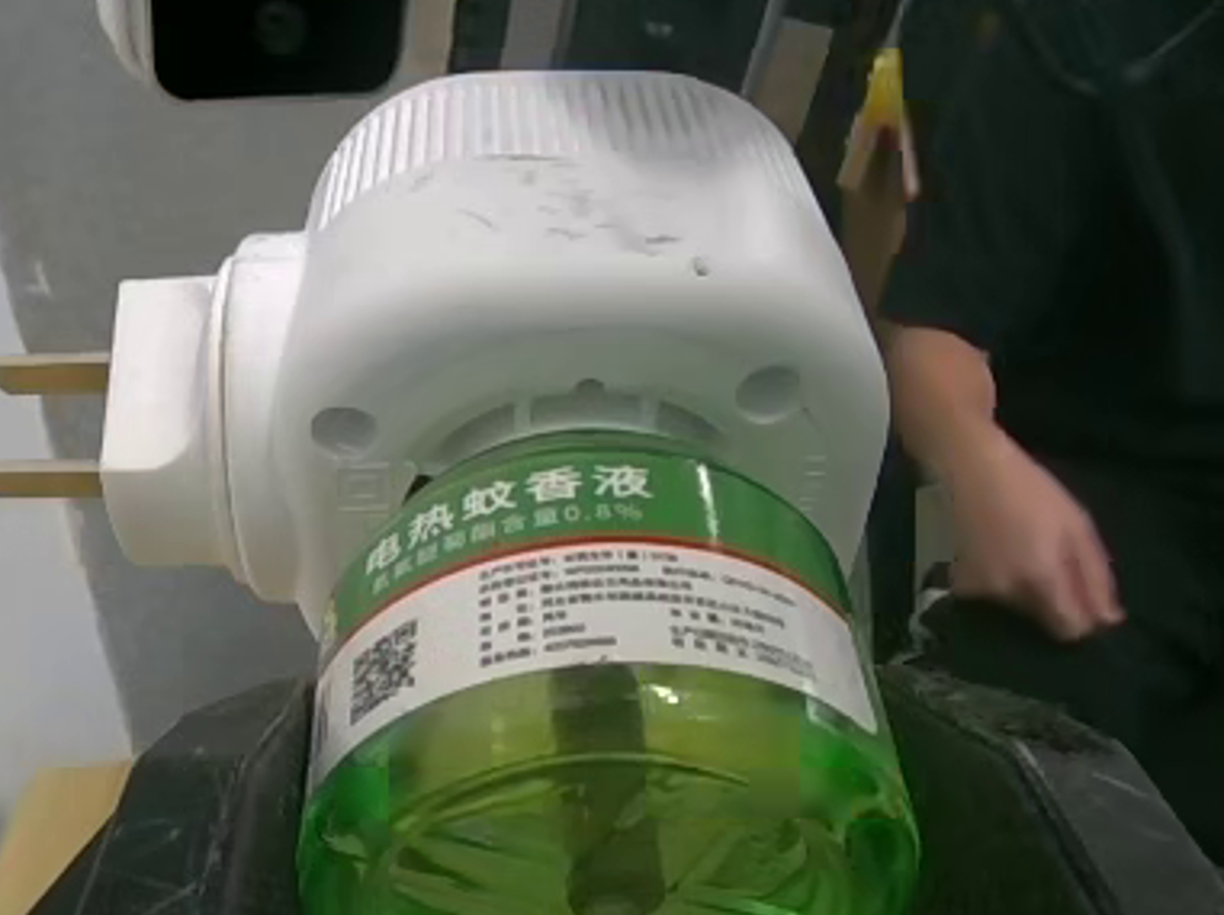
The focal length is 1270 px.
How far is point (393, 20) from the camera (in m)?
0.16
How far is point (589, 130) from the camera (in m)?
0.11
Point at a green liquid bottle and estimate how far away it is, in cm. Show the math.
Pixel: (608, 813)
Opposite edges: (316, 738), (888, 738)
Size in the image = 888 − 316 = 572 px
Physical size ≈ 3.5 cm
Depth = focal length × physical size / size in the image = 1270 × 3.5 / 572 = 7.8 cm
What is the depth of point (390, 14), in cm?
16.3
